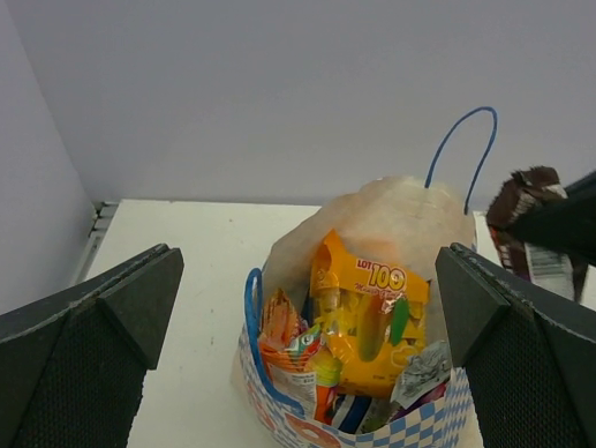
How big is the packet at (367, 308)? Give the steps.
Physical size ≈ 14.2 cm
Edges: (361, 394), (371, 261)
Size in the image = √((371 − 361)² + (394 − 261)²) = 133 px
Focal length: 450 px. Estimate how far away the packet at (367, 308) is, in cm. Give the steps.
Distance from the camera = focal length × physical size ÷ size in the image = 450 × 14.2 ÷ 133 = 48.0 cm
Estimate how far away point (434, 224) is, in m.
0.563
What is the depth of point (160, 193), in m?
0.788
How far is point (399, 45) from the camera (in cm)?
60.0
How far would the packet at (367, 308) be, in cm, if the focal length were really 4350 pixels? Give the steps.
Distance from the camera = focal length × physical size ÷ size in the image = 4350 × 14.2 ÷ 133 = 464.4 cm
